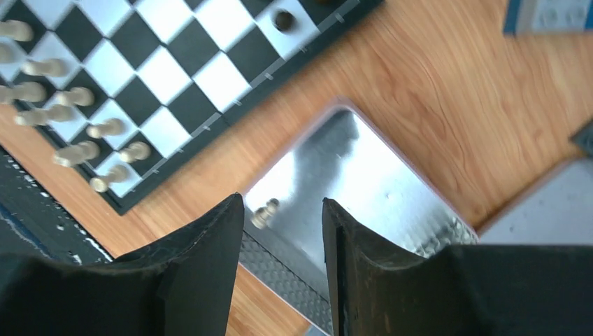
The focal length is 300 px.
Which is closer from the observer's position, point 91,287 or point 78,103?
point 91,287

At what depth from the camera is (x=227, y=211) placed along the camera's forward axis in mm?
118

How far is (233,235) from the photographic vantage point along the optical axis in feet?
0.40

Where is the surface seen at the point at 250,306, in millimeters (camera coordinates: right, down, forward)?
(-51, 168, 358)

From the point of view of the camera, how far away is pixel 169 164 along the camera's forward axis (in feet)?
0.93

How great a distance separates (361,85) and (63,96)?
25.9 cm

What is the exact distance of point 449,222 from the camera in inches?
11.47

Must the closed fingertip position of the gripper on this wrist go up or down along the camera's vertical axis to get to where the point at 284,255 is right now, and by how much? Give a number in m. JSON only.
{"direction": "down", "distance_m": 0.078}

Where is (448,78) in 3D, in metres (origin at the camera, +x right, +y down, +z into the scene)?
(0.131, -0.074, 0.252)

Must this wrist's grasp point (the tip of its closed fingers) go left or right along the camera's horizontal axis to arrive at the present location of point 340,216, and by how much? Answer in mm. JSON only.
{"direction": "right", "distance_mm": 23}

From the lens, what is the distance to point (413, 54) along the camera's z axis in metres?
0.25

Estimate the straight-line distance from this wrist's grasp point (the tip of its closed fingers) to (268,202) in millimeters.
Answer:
159

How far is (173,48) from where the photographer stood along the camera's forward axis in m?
0.25

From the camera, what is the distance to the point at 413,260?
70 millimetres

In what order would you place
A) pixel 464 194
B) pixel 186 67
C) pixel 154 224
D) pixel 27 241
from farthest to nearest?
1. pixel 27 241
2. pixel 154 224
3. pixel 464 194
4. pixel 186 67

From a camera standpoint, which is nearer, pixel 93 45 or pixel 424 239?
pixel 93 45

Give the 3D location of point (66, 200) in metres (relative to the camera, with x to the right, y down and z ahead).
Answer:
(-0.258, 0.039, 0.337)

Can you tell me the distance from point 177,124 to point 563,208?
0.36 metres

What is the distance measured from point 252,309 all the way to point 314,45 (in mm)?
301

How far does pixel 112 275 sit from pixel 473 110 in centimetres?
28.9

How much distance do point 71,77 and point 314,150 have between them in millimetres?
228

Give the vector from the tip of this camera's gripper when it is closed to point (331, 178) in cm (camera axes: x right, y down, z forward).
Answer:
(4.3, -0.6, 14.3)

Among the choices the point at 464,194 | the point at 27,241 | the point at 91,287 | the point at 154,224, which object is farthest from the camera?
the point at 27,241

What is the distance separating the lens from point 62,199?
1.107 ft

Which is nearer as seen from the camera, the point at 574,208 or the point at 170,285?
the point at 170,285

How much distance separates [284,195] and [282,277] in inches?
3.46

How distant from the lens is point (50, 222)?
350 mm
